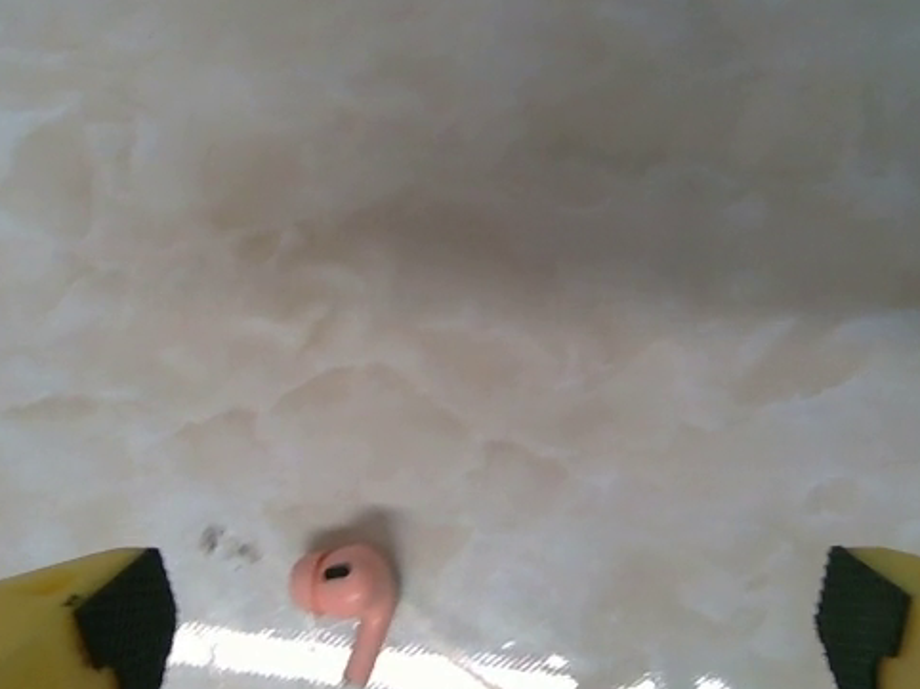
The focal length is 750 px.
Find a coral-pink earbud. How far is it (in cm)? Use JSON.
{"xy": [348, 581], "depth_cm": 15.5}
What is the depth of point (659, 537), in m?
0.166
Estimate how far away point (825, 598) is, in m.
0.093
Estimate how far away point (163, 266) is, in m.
0.167
